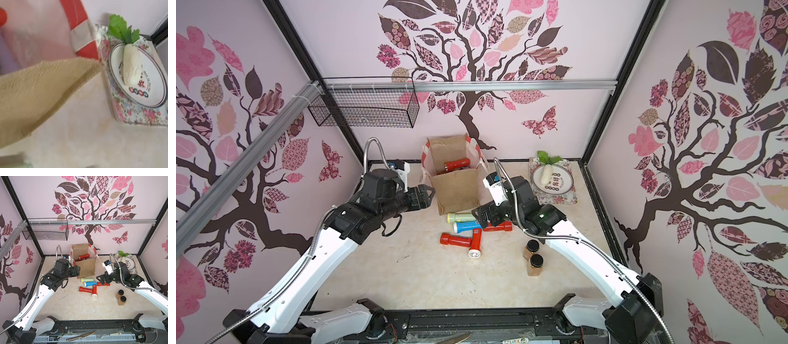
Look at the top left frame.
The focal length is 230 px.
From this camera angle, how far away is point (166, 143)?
0.681 metres

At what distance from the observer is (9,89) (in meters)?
0.217

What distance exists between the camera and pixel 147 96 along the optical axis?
707mm

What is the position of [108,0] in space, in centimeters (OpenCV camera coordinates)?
(6.1, -23.1, 73.6)

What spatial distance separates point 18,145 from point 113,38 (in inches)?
17.98

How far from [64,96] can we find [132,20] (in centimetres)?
59.5

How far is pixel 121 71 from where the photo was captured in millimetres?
696

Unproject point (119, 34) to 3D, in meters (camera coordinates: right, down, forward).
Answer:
(0.096, -0.139, 0.747)

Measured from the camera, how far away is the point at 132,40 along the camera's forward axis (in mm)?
760

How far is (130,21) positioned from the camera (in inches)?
33.97

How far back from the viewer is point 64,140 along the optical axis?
49.0 centimetres

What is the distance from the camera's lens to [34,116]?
35.4cm

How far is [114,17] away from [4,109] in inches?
21.76

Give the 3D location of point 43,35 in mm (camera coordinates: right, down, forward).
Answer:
(-70, -77, 387)

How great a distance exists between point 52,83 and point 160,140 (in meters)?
0.477

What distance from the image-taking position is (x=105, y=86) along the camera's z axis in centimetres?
64.6
